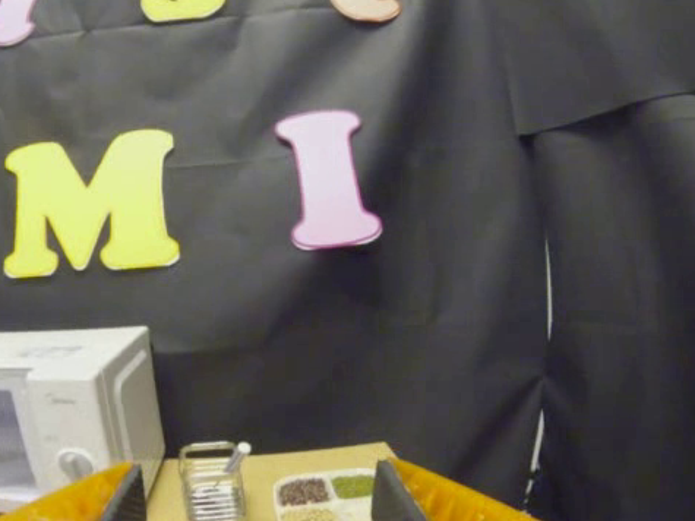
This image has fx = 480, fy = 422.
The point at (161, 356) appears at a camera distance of 0.76 m.
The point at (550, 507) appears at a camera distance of 0.80 m.
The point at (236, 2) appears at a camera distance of 0.84 m.
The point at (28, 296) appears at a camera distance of 0.72 m.
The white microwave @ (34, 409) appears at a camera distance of 0.39 m.
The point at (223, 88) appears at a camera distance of 0.82 m.
